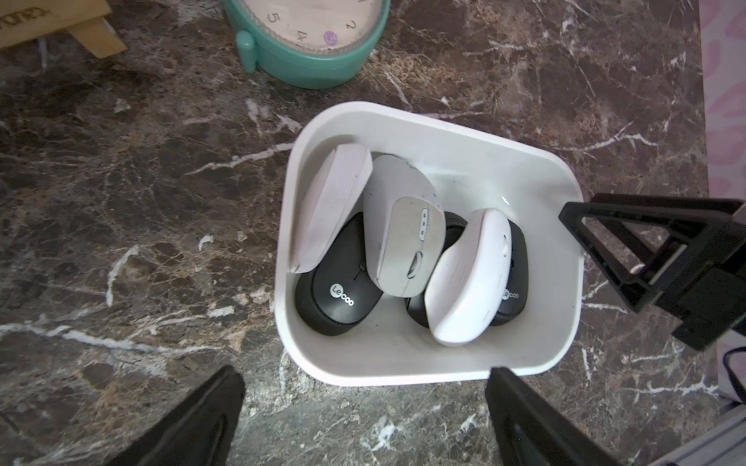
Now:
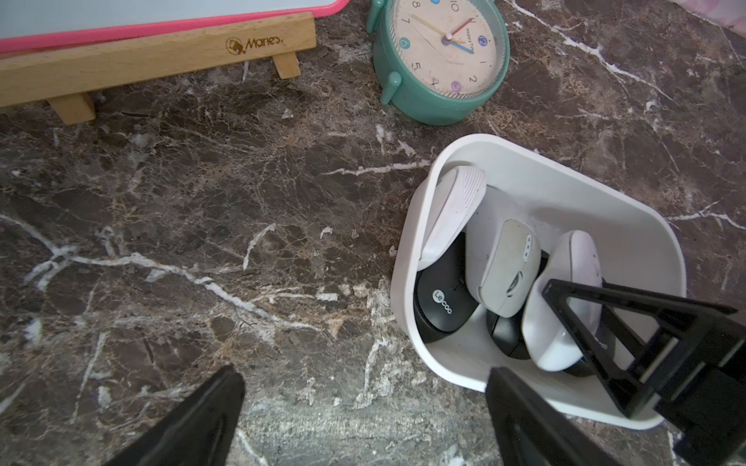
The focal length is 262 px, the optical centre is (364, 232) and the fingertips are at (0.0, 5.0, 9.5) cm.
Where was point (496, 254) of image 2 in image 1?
[388, 241]
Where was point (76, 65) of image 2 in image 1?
out of view
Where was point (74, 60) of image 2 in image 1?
out of view
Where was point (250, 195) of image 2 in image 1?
[95, 219]
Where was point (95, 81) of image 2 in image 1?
out of view
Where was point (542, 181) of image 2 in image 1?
[438, 143]
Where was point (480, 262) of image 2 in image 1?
[374, 251]
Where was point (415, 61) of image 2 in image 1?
[272, 11]
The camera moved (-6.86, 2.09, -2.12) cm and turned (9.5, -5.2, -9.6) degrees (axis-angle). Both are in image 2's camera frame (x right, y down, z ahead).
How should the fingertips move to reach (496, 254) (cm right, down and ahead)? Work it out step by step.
Same point in image 1: (388, 241)
Lens distortion: small
Without the rotation = (388, 241) rotated by (-9.5, 5.2, 9.6) degrees = (407, 291)
Parallax in x = 407 − 496 = -89 px
Pixels from centre = 407 − 364 = 43 px
Depth = (focal length × move right − pixels from centre × move ahead) / parallax = (262 × (-6.86) − 43 × (-2.12)) / (-89) = (-1797.32 − (-91.16)) / (-89) = -1706.16 / (-89) = 19.2 cm
Right of the camera = (x − centre x) × depth / focal length = (496 − 364) × 19.2 / 262 = 9.7 cm
Down from the camera = (y − centre y) × depth / focal length = (254 − 232) × 19.2 / 262 = 1.6 cm
From the fingertips = (right, down, depth) − fingertips = (9.7, 1.6, 19.2) − (0.0, 5.0, 9.5) = (9.7, -3.4, 9.7) cm
Between the fingers? no
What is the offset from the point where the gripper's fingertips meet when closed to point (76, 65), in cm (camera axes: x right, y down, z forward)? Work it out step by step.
Same point in image 1: out of view, so can't triangulate
Depth by eye ≈ 14.5 cm
Right of the camera ≈ -16.0 cm
Down from the camera ≈ -8.7 cm
From the fingertips = (right, down, depth) − fingertips = (-16.0, -8.7, 14.5) − (0.0, 5.0, 9.5) = (-16.0, -13.7, 5.0) cm
Between the fingers? no
